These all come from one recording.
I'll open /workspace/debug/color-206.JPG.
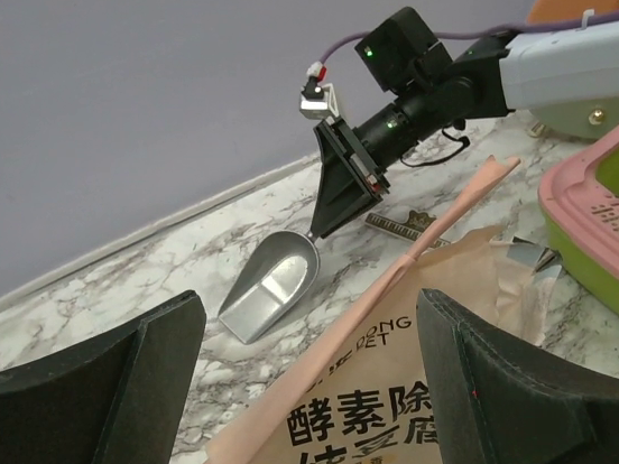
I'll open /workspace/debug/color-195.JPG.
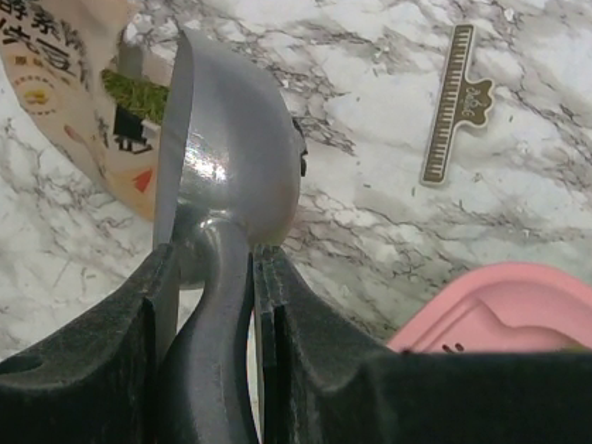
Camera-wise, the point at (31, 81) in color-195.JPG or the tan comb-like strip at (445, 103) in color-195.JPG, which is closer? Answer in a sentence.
The point at (31, 81) in color-195.JPG sits closer.
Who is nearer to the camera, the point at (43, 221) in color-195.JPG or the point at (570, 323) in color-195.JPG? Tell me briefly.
The point at (570, 323) in color-195.JPG.
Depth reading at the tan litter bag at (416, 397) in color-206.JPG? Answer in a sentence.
I'd say 216 millimeters.
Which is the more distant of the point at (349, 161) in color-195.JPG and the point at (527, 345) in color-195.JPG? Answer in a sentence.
The more distant is the point at (349, 161) in color-195.JPG.
